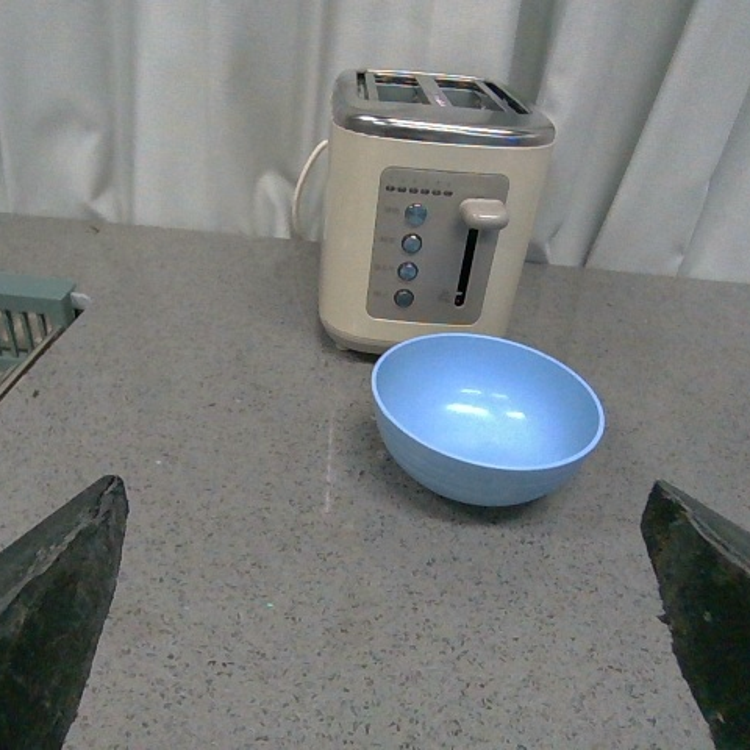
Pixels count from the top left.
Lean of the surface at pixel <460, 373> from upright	25 degrees
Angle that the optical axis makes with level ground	32 degrees
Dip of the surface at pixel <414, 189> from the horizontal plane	89 degrees
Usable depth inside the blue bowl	2 inches
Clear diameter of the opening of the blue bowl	5 inches
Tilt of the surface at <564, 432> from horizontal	68 degrees
